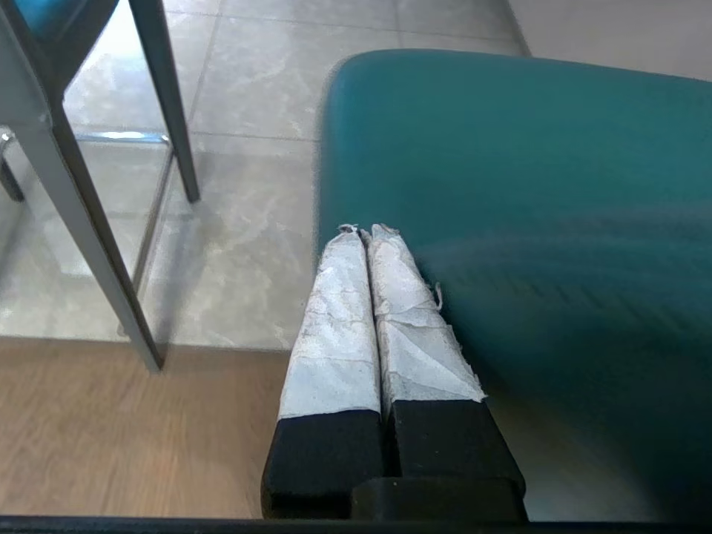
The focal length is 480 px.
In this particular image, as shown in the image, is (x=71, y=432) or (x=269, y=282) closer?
(x=71, y=432)

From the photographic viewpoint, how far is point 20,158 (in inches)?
43.68

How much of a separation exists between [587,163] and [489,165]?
0.239ft

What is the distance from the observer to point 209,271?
100.4cm

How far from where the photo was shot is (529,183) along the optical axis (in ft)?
1.087

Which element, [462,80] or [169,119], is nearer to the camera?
[462,80]

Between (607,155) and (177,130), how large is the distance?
0.802 meters

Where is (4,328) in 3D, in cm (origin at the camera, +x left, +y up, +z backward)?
(67.0, -11.7, -86.6)

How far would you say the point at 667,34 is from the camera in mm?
926

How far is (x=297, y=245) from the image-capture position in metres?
1.070

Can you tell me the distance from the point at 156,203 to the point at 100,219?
0.350 metres

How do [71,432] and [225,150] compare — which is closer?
[71,432]

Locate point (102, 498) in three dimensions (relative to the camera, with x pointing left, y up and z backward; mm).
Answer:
(404, -370, -731)

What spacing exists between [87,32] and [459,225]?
1.584 feet

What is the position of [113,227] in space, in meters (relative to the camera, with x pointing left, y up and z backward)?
(0.542, 0.089, -1.036)

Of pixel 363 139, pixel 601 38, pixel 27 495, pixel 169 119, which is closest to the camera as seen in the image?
pixel 363 139

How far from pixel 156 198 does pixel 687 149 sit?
2.750ft

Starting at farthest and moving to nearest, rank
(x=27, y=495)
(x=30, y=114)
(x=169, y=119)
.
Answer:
(x=169, y=119) > (x=27, y=495) > (x=30, y=114)

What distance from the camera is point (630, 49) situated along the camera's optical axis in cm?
102.8

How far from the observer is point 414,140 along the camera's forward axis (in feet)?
1.136

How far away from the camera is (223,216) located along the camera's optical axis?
1093 mm

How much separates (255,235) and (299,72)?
647 mm

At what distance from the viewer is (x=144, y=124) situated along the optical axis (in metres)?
1.251
